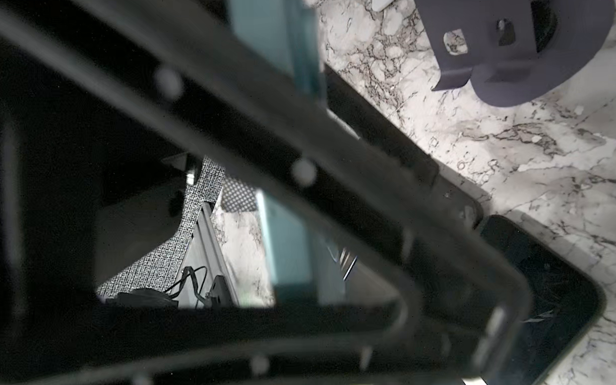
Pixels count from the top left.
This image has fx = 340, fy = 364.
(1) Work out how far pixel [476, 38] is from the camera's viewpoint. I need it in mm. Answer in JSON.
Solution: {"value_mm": 179}
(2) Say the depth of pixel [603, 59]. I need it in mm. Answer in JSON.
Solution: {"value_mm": 168}
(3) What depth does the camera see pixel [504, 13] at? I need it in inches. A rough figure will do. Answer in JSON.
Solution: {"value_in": 6}
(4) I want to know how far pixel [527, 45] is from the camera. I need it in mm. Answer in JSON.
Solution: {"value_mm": 162}
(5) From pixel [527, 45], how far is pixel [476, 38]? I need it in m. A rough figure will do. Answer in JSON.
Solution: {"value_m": 0.03}
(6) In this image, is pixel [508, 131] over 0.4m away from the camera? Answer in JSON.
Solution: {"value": false}
